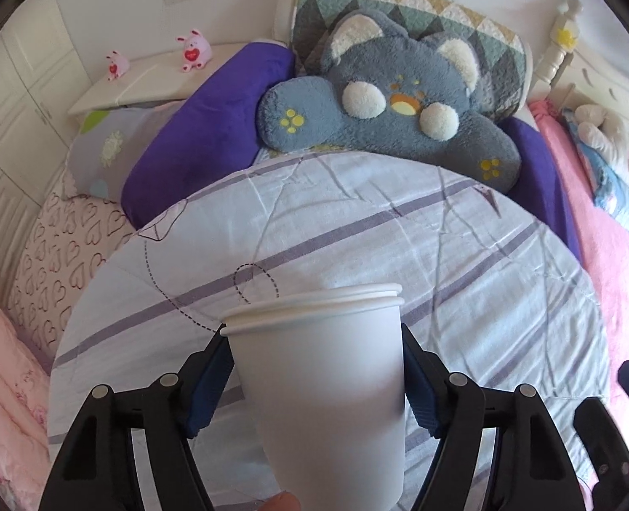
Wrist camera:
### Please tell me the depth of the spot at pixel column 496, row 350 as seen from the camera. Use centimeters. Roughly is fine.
Somewhere near 13 cm.

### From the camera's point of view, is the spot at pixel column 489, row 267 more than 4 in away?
yep

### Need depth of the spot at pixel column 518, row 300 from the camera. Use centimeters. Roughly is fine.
I'd say 14 cm.

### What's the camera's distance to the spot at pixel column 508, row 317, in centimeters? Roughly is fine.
Somewhere near 14 cm.

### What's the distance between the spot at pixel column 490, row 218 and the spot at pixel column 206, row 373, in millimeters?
Best guess: 204 mm.

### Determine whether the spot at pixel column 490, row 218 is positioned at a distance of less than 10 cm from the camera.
nope

